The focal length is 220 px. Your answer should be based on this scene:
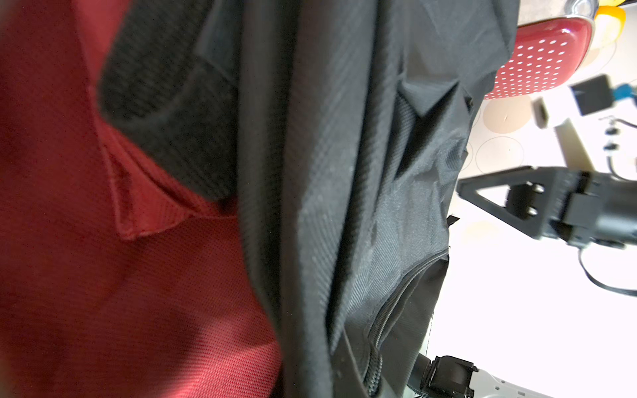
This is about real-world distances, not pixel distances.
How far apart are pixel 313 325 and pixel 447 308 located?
0.825 meters

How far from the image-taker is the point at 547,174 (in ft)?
0.704

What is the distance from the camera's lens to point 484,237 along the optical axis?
646mm

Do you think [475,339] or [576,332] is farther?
[475,339]

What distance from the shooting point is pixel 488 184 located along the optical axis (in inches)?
9.66

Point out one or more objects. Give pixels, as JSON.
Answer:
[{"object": "zip", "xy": [391, 306]}]

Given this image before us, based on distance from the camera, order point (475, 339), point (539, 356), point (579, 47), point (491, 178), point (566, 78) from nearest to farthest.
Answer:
point (491, 178), point (579, 47), point (566, 78), point (539, 356), point (475, 339)

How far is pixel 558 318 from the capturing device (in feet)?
1.807

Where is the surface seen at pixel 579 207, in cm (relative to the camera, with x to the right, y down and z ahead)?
(23.5, 0.7, 19.8)

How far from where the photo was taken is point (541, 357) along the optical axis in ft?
1.872

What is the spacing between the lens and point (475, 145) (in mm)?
662

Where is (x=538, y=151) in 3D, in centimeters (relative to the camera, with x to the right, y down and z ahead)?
(57.5, -11.4, 57.3)

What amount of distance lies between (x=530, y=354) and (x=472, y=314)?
13.8 cm

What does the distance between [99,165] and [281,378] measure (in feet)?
0.240

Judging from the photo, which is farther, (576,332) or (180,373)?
(576,332)

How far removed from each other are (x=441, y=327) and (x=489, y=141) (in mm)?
561

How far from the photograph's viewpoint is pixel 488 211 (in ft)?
0.801

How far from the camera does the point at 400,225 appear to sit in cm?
15.9
